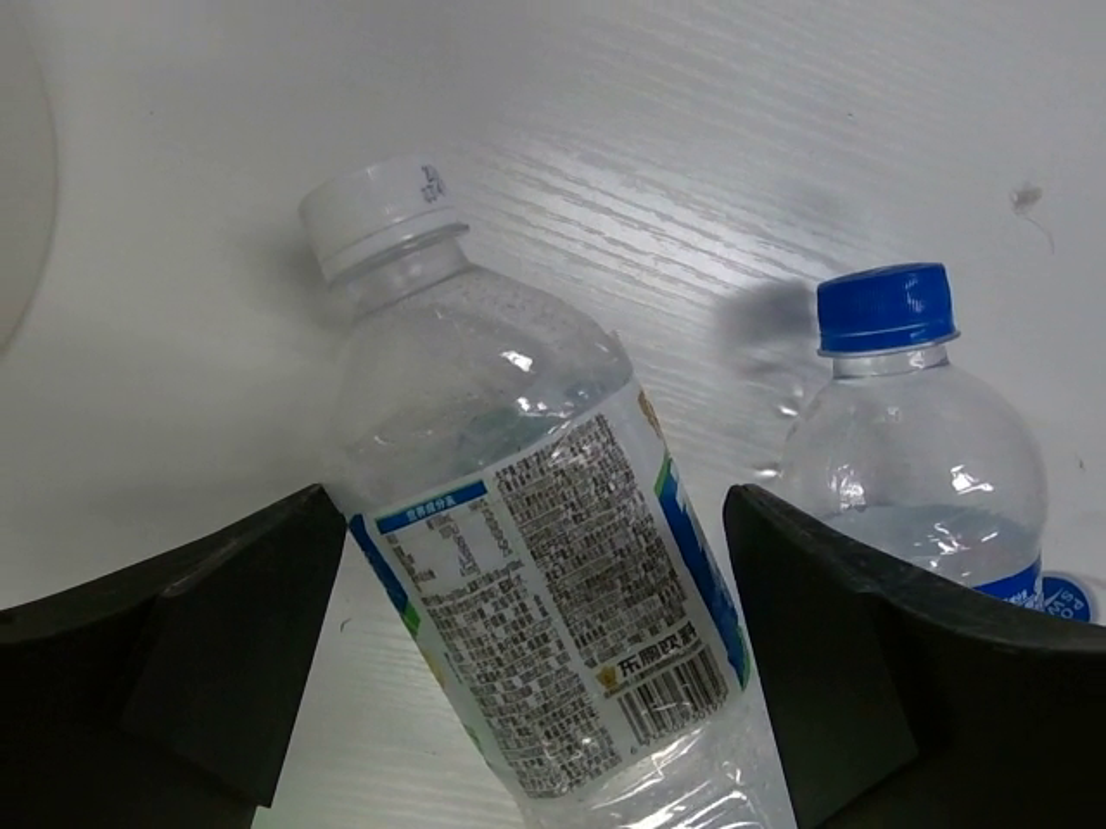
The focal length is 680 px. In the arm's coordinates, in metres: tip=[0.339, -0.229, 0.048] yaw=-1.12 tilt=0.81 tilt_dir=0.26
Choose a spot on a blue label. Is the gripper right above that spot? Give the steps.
Blue label: pixel (1020, 588)
Spot straight below the gripper: (531, 497)
Error right in the image: about 0.107 m
Error up in the image: about -0.021 m
Image right, in the arm's axes = (cos(yaw), sin(yaw)) = (cos(-1.12), sin(-1.12)) = (0.436, -0.900)
Image up, in the arm's axes = (-sin(yaw), cos(yaw)) = (0.900, 0.436)
Move = error right * image right + error up * image up = 0.107 * (0.436, -0.900) + (-0.021) * (0.900, 0.436) = (0.028, -0.105) m
Goal = tip + move = (0.339, -0.229) + (0.028, -0.105) = (0.367, -0.334) m
Distance to move = sqrt(0.028^2 + (-0.105)^2) = 0.109 m
Lined up (within 0.02 m)? 0.109 >= 0.02, so no
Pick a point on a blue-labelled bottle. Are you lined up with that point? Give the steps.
Blue-labelled bottle: pixel (908, 456)
Spot straight below the gripper: (531, 497)
Error right in the image: about 0.088 m
Error up in the image: about 0.007 m
Image right, in the arm's axes = (cos(yaw), sin(yaw)) = (cos(-1.12), sin(-1.12)) = (0.436, -0.900)
Image up, in the arm's axes = (-sin(yaw), cos(yaw)) = (0.900, 0.436)
Move = error right * image right + error up * image up = 0.088 * (0.436, -0.900) + 0.007 * (0.900, 0.436) = (0.045, -0.076) m
Goal = tip + move = (0.339, -0.229) + (0.045, -0.076) = (0.384, -0.305) m
Distance to move = sqrt(0.045^2 + (-0.076)^2) = 0.088 m
Lined up (within 0.02 m)? 0.088 >= 0.02, so no
